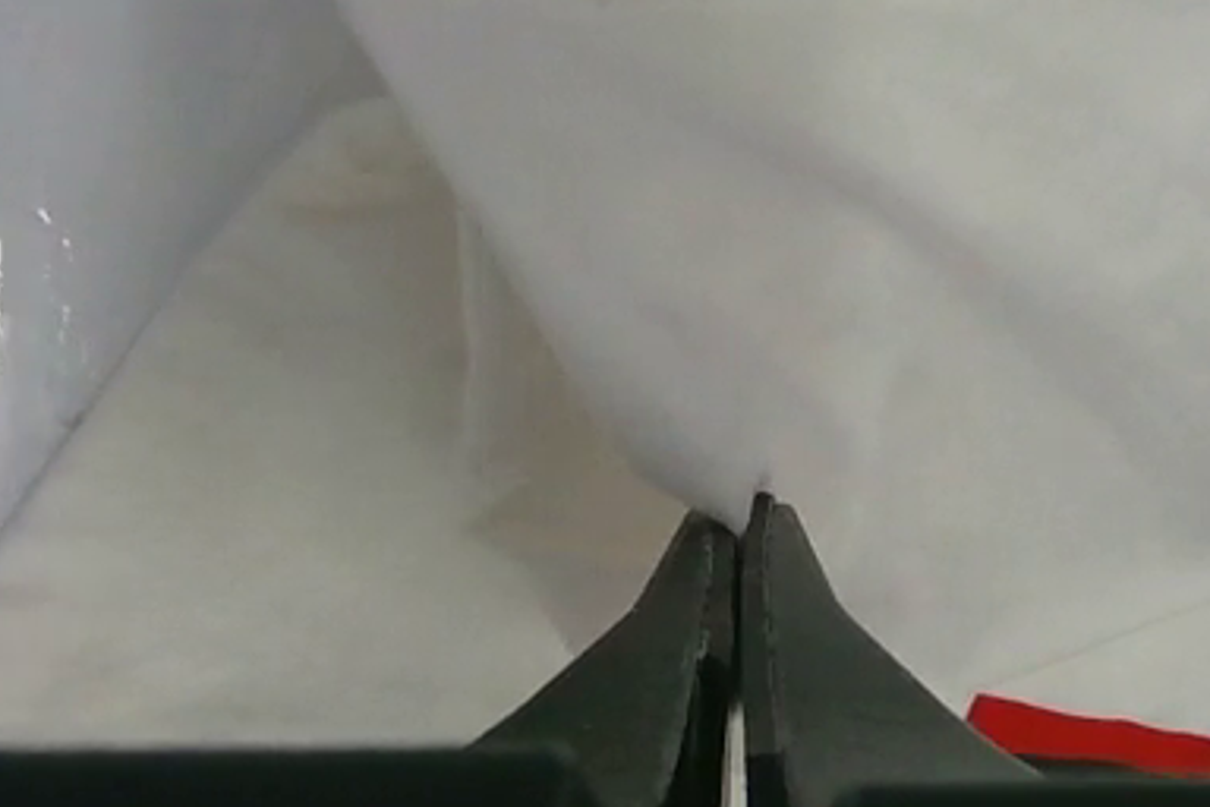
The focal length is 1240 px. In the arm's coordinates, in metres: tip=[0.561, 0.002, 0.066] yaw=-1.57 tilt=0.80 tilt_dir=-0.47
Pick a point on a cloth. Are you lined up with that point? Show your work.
Cloth: pixel (934, 184)
Where the gripper would land if lowered vertically: (626, 459)
Error right in the picture: about 0.055 m
Error up in the picture: about 0.039 m
Picture right, in the arm's axes = (cos(yaw), sin(yaw)) = (cos(-1.57), sin(-1.57)) = (0.001, -1.000)
Picture up, in the arm's axes = (-sin(yaw), cos(yaw)) = (1.000, 0.001)
Move = error right * picture right + error up * picture up = 0.055 * (0.001, -1.000) + 0.039 * (1.000, 0.001) = (0.039, -0.055) m
Goal = tip + move = (0.561, 0.002) + (0.039, -0.055) = (0.600, -0.053) m
Length of the move = sqrt(0.039^2 + (-0.055)^2) = 0.067 m
Lined up (within 0.02 m)? 0.067 >= 0.02, so no
